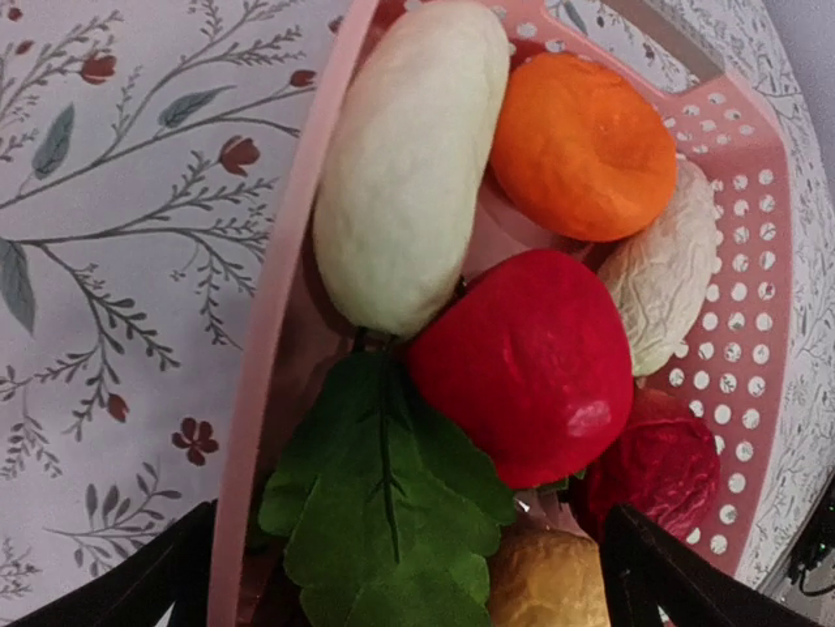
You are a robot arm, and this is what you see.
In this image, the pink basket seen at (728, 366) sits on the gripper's right.
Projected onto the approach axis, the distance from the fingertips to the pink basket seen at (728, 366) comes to 75 mm.
